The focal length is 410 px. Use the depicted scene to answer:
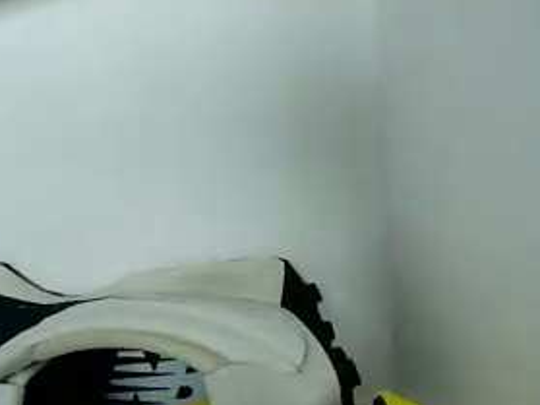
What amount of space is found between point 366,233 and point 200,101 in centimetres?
10.0

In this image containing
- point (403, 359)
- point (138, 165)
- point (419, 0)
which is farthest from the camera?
point (138, 165)

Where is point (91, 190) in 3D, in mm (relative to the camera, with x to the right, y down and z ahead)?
(-88, -7, 189)

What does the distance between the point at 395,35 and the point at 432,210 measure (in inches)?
3.28

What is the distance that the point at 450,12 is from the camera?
0.376ft

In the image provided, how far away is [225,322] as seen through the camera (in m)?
0.108

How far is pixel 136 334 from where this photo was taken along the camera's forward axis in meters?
0.103

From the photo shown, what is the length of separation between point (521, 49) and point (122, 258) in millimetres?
179

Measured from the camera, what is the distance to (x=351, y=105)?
0.188 meters

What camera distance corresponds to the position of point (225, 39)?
0.193 meters

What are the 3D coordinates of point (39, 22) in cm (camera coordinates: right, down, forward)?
(-13.7, -10.9, 19.8)

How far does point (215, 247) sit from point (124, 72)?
3.96 inches

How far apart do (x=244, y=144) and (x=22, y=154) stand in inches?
4.83

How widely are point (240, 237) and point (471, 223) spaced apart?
10.4 cm

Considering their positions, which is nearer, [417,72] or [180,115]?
[417,72]

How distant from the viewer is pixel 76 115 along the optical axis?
0.630 feet

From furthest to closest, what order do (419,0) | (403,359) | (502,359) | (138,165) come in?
(138,165) > (403,359) > (419,0) > (502,359)

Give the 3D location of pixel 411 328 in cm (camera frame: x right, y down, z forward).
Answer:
(6.0, 5.3, 16.0)

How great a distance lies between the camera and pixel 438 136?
0.439 ft

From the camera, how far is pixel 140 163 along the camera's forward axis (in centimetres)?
18.9

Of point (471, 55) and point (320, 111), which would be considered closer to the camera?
point (471, 55)

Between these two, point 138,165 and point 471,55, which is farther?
point 138,165

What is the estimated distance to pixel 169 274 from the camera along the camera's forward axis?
0.588 feet
